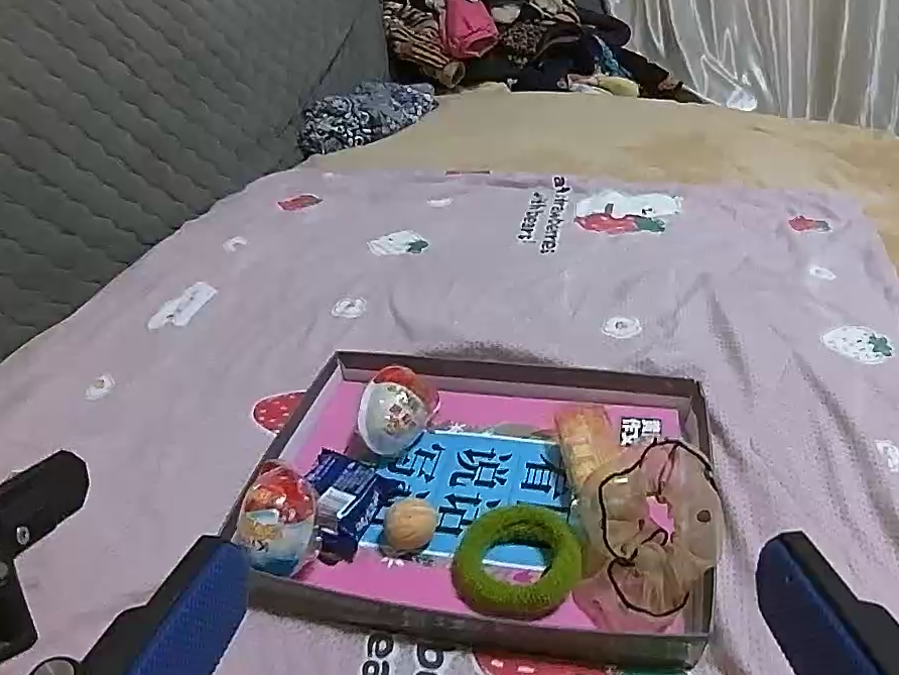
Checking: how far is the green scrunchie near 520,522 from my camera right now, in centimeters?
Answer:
Approximately 38.4 cm.
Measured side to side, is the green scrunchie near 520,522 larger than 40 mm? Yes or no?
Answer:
yes
